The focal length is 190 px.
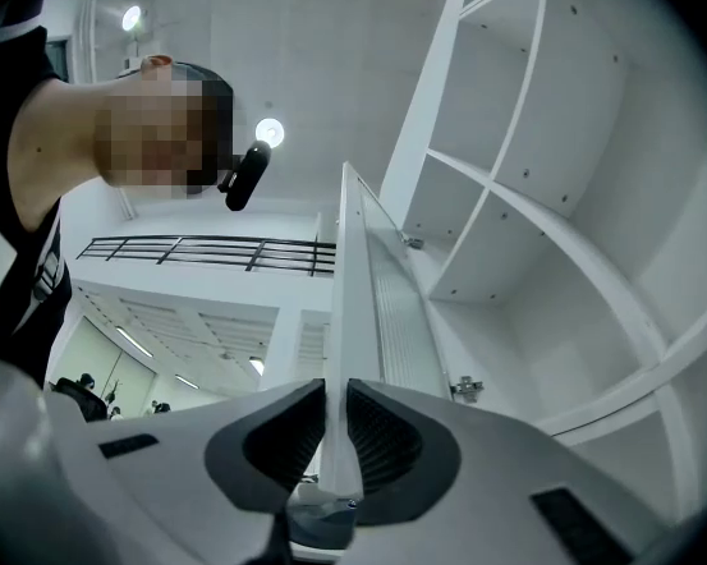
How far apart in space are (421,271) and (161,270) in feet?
9.389

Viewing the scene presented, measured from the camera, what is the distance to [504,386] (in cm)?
31.1

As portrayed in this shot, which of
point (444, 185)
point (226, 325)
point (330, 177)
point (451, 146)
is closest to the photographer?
point (451, 146)

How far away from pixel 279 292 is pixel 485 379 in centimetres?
183.7

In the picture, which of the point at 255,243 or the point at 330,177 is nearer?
the point at 255,243

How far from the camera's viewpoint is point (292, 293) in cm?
187.4

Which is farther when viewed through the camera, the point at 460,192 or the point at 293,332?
the point at 293,332

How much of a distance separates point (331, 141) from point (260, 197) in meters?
1.985

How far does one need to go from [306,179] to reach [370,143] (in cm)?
148.5

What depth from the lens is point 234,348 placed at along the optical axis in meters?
2.832

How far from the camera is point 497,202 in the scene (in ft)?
0.904

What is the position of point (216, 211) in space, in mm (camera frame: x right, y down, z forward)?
(-3112, -1681, 3691)

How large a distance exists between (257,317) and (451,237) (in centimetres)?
189.2

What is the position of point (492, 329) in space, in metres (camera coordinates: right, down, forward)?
(0.340, 0.109, 0.414)

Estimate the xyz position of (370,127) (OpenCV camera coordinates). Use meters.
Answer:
(0.366, -2.910, 3.100)

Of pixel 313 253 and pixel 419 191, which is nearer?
pixel 419 191

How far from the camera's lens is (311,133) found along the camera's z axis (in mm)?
3117

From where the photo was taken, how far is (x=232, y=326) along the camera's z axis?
237.8 centimetres

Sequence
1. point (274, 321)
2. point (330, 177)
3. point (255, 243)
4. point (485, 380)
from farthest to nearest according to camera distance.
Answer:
point (330, 177) > point (255, 243) > point (274, 321) > point (485, 380)

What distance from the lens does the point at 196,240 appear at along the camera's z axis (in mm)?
2604

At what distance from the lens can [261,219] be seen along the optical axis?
388.4cm

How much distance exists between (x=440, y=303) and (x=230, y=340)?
3221 millimetres

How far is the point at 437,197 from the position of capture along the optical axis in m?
0.577
